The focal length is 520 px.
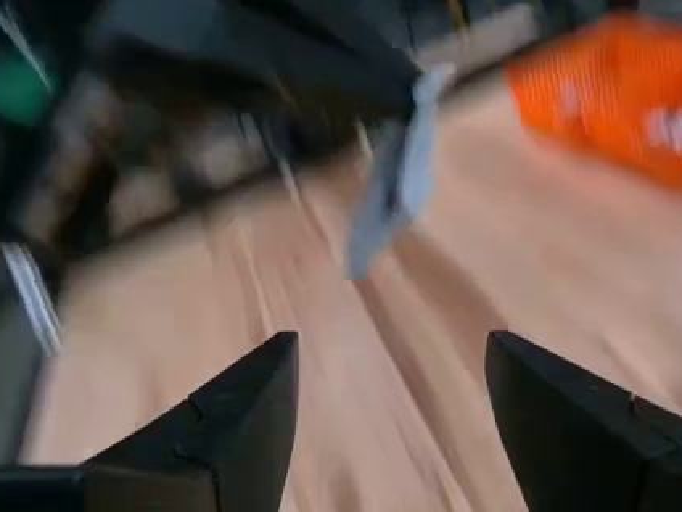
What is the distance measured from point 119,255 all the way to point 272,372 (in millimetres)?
651

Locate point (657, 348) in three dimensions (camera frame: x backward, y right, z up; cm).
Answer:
(-32.1, 19.9, -5.8)

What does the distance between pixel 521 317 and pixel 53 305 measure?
0.54 m

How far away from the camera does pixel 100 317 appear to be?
57.1cm

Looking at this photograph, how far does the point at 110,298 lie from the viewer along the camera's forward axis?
1.961 ft

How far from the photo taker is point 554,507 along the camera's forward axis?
7.7 centimetres

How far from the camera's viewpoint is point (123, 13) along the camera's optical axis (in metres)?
0.12

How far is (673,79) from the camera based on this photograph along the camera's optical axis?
48.0 centimetres

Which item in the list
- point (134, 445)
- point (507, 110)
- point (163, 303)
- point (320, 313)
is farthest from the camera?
point (507, 110)

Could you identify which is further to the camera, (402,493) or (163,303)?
(163,303)

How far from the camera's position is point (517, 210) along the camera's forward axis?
1.549ft

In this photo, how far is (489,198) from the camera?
49.9 centimetres

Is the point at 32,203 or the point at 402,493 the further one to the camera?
the point at 402,493

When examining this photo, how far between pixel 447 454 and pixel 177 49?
276mm

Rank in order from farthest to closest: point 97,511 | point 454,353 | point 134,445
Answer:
point 454,353 → point 134,445 → point 97,511

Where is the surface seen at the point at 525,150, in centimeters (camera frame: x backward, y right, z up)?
(-54.4, 19.4, 11.1)

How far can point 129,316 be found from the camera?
55.4 cm

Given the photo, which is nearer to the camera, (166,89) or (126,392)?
(166,89)

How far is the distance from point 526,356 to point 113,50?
0.11 metres

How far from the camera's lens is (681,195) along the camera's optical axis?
1.362 ft

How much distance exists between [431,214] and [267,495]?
1.479 feet

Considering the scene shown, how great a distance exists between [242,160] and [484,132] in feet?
1.07

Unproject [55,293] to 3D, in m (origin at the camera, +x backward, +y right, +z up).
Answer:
(-0.651, -0.356, -0.047)
